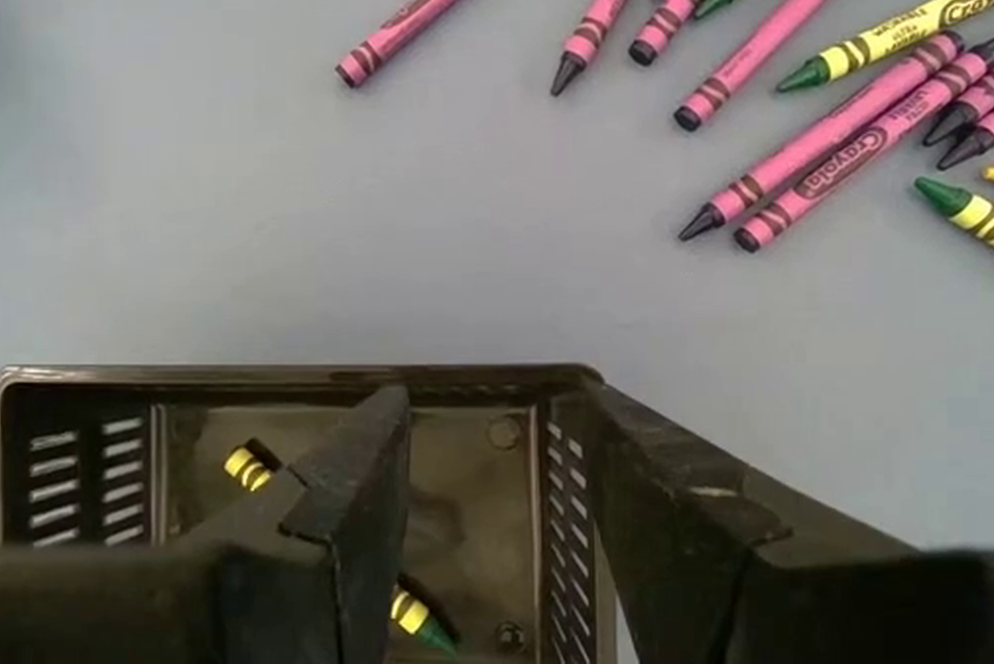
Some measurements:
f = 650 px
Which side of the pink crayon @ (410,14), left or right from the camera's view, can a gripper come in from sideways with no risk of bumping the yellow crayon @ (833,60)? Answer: left
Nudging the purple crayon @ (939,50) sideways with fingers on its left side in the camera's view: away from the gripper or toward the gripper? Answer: away from the gripper
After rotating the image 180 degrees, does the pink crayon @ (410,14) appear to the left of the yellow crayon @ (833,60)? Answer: no
